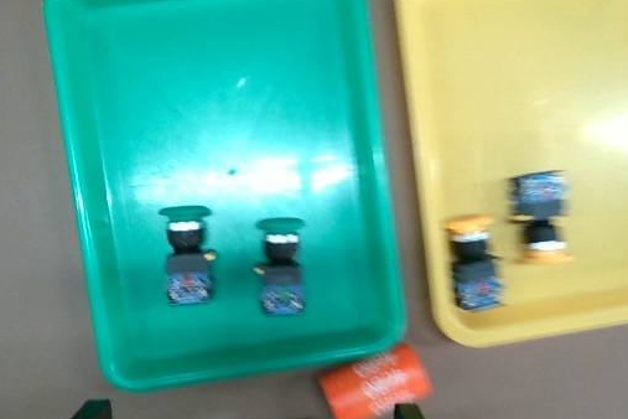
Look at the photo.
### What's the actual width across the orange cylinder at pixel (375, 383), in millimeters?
roughly 44mm

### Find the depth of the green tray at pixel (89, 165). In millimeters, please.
roughly 385mm

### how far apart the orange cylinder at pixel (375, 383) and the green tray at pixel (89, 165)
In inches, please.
roughly 11.5in

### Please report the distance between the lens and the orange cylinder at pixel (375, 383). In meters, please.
roughly 0.391m

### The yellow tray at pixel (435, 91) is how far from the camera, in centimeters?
roughly 41.4cm

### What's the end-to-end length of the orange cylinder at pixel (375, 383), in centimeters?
roughly 8.4cm

